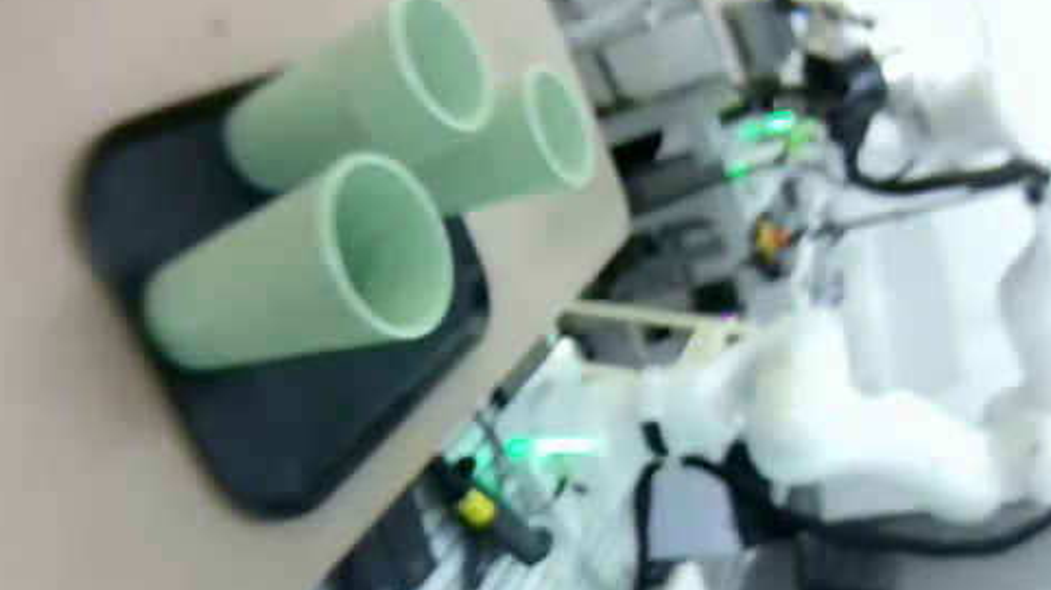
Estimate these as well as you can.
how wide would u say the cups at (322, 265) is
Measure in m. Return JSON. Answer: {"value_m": 0.078}
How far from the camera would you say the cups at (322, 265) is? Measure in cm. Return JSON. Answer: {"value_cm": 33.4}
